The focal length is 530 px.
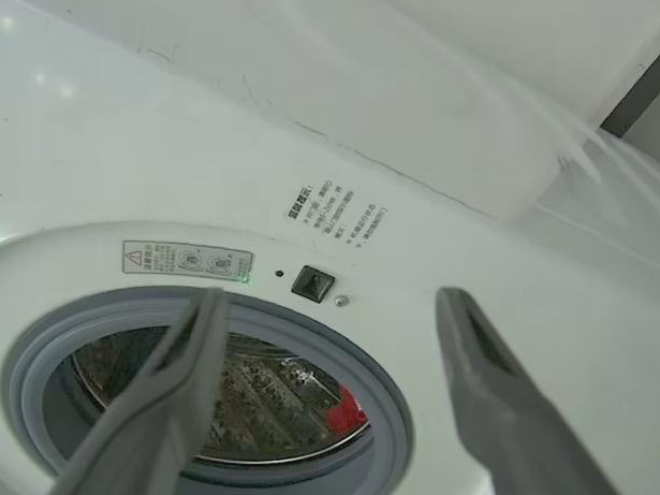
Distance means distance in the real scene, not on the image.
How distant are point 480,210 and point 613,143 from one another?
1.778ft

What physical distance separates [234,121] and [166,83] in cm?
3.5

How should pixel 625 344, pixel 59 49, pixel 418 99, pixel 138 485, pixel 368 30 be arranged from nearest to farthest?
pixel 138 485
pixel 59 49
pixel 625 344
pixel 418 99
pixel 368 30

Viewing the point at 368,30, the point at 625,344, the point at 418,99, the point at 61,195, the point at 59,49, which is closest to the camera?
the point at 59,49

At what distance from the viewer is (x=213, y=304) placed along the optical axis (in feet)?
0.337

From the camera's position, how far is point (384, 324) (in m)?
0.356

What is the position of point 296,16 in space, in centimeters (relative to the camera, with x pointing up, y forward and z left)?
(18.3, 42.4, 2.7)

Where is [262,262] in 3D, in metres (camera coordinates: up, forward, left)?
(-0.009, 0.330, 0.043)

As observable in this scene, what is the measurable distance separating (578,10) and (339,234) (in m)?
0.685

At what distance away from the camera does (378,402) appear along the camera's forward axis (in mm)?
396

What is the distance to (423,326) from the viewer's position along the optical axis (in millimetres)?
354

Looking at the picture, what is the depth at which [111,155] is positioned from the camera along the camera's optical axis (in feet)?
0.889

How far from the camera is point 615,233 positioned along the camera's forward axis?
377 millimetres

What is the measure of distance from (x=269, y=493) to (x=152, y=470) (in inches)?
21.90

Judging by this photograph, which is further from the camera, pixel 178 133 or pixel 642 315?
pixel 642 315

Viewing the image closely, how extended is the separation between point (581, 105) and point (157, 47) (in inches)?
30.92

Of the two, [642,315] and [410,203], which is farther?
[642,315]

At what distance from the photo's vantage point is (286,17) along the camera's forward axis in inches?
15.86

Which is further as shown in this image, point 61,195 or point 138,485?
point 61,195

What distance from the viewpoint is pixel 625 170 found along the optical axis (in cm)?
60.5

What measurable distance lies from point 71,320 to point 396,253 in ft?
0.763

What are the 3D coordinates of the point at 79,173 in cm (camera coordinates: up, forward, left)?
(3.9, 27.8, 13.2)

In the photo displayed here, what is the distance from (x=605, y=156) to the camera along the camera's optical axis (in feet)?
2.043
